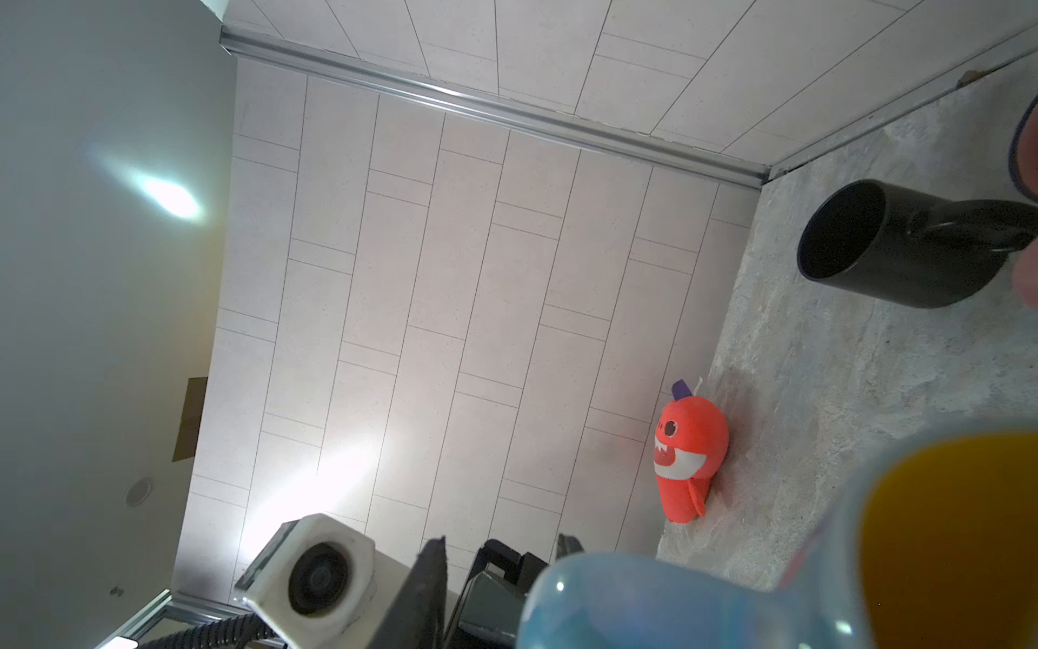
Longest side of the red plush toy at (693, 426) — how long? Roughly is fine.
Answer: 186 millimetres
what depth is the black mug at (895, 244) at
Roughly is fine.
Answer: 279 millimetres
